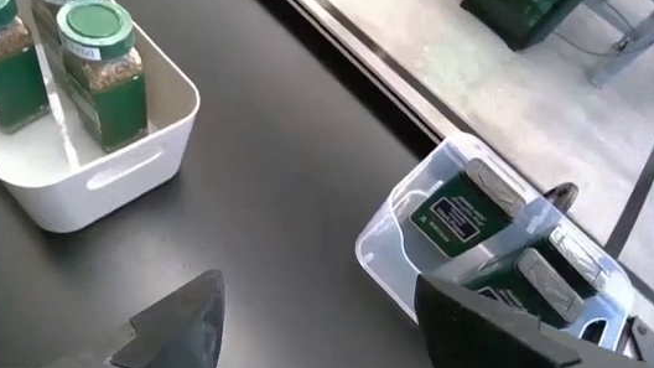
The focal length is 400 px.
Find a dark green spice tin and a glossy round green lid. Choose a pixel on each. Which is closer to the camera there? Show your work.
Dark green spice tin: pixel (473, 206), depth ≈ 33.1 cm
Glossy round green lid: pixel (94, 19), depth ≈ 25.6 cm
Compare the depths: 25.6 < 33.1
Answer: glossy round green lid
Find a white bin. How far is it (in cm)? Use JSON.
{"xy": [72, 181], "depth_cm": 24.2}
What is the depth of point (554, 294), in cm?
28.4
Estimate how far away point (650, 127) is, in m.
2.274
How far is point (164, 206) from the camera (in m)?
0.335
